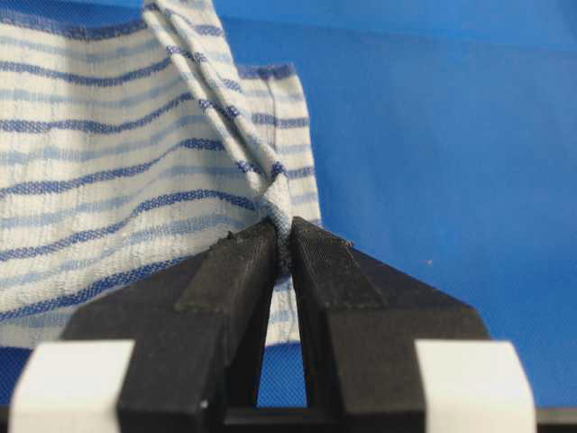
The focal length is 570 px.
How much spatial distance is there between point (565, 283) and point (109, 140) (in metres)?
0.218

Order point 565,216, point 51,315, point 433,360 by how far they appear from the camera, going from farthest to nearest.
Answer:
1. point 565,216
2. point 51,315
3. point 433,360

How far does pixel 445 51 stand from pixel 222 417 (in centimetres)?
28.1

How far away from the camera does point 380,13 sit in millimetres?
319

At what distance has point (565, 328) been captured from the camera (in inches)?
10.27

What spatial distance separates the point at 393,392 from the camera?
0.073 meters

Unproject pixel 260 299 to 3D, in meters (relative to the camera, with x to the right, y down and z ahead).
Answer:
(-0.004, 0.019, 0.123)

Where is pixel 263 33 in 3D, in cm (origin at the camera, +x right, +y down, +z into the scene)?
(-0.8, -9.3, 29.6)

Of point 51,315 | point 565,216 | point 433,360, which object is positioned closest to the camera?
point 433,360

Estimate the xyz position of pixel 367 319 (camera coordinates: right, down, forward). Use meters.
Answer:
(0.014, 0.017, 0.091)

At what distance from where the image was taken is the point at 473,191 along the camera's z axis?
28.1 centimetres

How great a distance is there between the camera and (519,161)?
295mm

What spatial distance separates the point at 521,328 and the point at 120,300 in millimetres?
213

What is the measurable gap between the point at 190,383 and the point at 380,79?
0.251m

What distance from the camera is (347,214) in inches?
10.29

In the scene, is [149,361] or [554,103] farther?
[554,103]

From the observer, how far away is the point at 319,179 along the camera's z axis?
10.47 inches

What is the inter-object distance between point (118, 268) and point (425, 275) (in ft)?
0.438

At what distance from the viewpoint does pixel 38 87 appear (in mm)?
241

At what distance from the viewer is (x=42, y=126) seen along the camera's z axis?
235mm

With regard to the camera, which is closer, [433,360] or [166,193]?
[433,360]

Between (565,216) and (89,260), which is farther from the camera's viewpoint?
(565,216)

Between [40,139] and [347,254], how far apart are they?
160 millimetres
